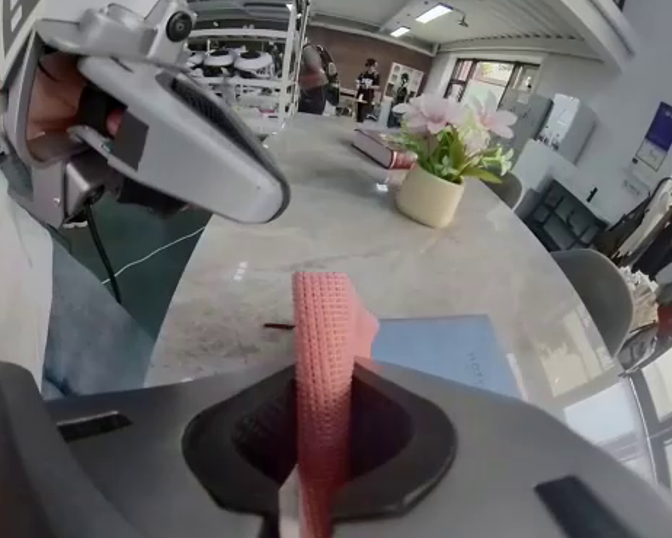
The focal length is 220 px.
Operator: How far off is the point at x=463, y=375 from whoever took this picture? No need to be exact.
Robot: 18 cm
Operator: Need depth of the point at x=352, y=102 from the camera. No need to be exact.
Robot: 380 cm
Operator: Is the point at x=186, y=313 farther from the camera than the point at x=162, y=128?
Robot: yes
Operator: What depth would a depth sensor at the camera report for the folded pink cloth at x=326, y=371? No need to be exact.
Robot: 7 cm
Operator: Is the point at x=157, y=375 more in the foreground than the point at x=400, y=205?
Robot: yes
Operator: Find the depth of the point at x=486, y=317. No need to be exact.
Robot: 23 cm
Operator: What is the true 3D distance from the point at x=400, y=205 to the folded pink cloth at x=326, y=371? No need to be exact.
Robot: 33 cm
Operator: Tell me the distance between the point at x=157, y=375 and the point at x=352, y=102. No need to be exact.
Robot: 511 cm
